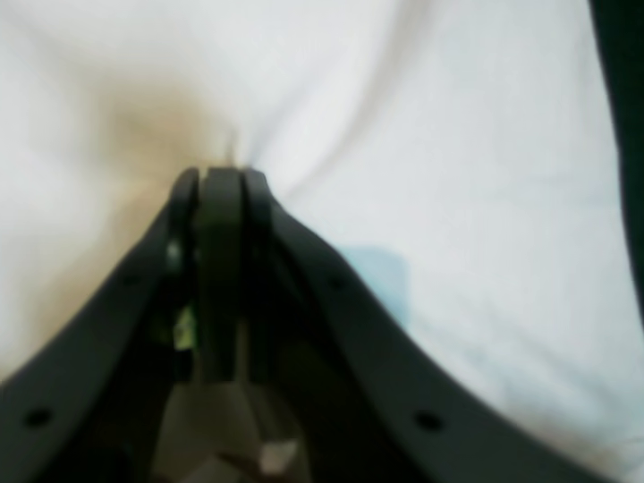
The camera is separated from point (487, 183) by 12 centimetres.
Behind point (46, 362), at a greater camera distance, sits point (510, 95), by 6 centimetres.
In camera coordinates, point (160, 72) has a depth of 12 centimetres.
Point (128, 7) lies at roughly 11 centimetres from the camera.
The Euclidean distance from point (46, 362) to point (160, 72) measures 8 centimetres.
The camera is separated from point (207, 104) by 12 centimetres.
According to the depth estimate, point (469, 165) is 12 centimetres from the camera.
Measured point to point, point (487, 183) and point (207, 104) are 7 centimetres apart.
